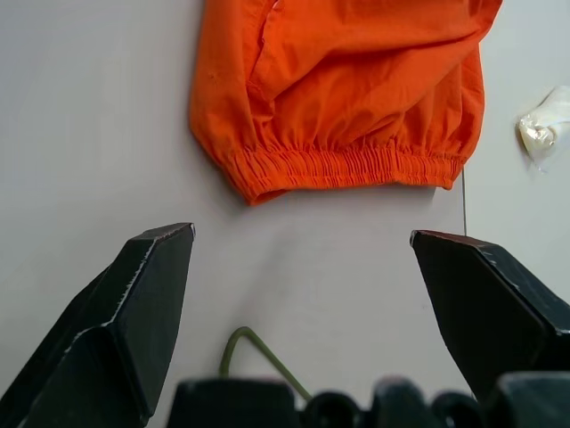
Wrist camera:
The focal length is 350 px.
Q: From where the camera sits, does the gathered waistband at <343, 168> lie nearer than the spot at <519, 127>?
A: Yep
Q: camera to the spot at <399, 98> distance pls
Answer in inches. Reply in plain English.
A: In this image, the depth of the spot at <399, 98> is roughly 9.2 inches.
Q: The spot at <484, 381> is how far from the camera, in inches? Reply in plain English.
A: The estimated depth of the spot at <484, 381> from the camera is 2.7 inches.
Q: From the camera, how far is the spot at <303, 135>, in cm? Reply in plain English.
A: The spot at <303, 135> is at a depth of 20.9 centimetres.
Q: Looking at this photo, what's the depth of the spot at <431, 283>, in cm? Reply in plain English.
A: In this image, the depth of the spot at <431, 283> is roughly 9.2 centimetres.
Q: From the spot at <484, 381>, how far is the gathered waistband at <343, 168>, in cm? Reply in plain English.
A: The segment joining the spot at <484, 381> and the gathered waistband at <343, 168> has a length of 16.5 centimetres.
